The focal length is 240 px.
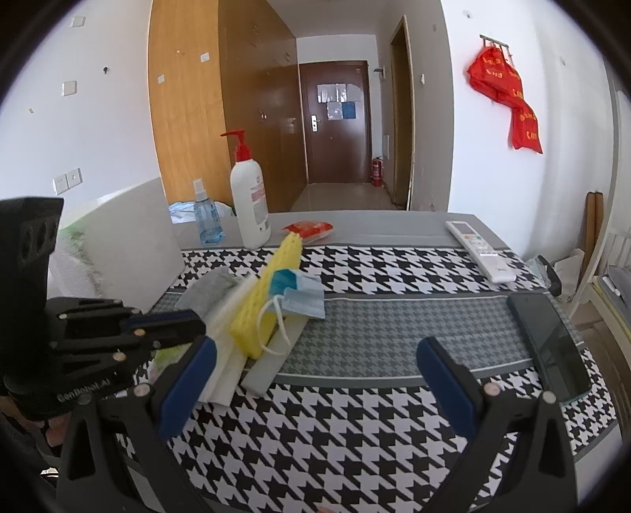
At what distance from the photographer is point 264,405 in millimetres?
174

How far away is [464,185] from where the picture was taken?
1.102m

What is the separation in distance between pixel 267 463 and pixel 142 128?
181.9cm

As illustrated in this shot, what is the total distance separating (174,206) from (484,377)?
182.5 cm

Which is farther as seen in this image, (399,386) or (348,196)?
(348,196)

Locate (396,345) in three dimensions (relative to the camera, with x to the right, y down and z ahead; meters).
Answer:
(0.077, 0.074, 0.217)

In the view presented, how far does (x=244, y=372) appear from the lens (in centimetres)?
20.2

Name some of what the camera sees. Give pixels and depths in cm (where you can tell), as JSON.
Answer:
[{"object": "yellow sponge cloth", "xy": [268, 300], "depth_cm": 19.1}, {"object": "white pump bottle", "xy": [251, 197], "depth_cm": 35.9}, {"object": "dark phone", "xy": [548, 339]}, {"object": "white cloth", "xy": [227, 355], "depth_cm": 19.9}, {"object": "white remote", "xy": [479, 249], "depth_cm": 31.6}, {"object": "blue spray bottle", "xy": [205, 217], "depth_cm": 41.4}]

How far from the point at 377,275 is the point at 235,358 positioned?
206mm

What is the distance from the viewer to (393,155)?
2574 millimetres

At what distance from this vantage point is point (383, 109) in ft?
9.034

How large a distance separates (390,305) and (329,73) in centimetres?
391.1

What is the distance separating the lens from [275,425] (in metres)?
0.158

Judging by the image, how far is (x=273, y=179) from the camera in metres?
2.158

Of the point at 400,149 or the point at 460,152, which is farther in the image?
the point at 400,149

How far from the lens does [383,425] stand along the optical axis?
0.495 ft

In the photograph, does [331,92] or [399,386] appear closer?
[399,386]

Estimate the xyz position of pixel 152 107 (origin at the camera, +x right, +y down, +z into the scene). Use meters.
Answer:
(-1.128, -1.107, 1.090)
